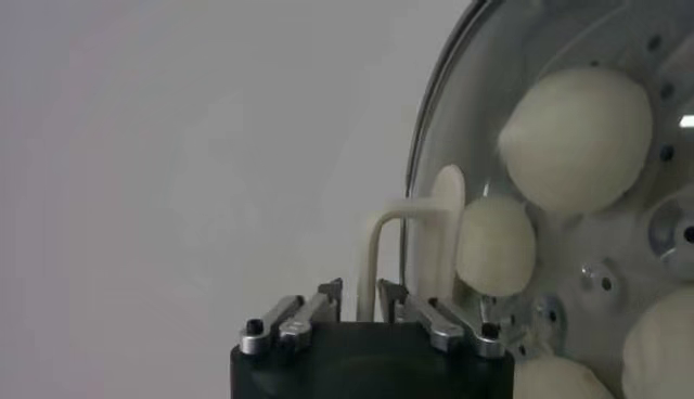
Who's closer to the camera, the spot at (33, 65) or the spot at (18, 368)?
Going with the spot at (33, 65).
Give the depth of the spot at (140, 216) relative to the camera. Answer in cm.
The spot at (140, 216) sits about 47.3 centimetres away.
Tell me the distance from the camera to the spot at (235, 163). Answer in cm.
The depth is 47.2 centimetres.
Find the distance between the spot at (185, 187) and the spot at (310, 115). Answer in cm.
19.0 centimetres
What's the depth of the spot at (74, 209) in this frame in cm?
Looks like 46.4 centimetres.
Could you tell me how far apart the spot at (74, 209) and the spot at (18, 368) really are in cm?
They're about 24.6 centimetres apart.
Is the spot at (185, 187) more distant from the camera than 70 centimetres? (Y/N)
N
